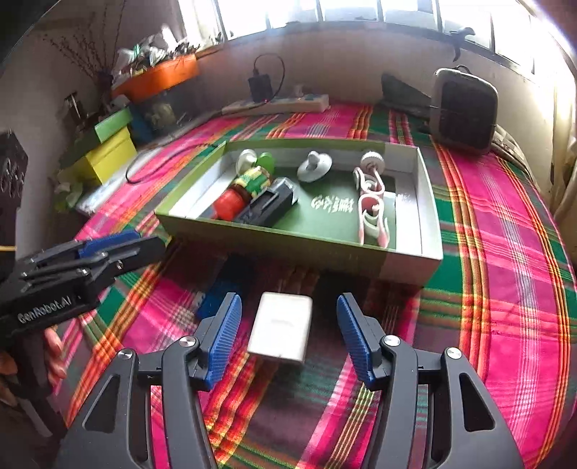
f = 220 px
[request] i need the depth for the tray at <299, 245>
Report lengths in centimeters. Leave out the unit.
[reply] 14.6
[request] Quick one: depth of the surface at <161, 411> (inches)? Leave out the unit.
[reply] 4.1
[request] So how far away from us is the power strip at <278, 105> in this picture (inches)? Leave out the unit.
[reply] 16.5
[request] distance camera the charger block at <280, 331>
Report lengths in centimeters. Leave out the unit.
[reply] 11.8
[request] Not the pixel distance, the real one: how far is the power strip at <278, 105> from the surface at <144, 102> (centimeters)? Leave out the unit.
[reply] 40.3
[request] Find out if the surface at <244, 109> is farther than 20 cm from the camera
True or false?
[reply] true
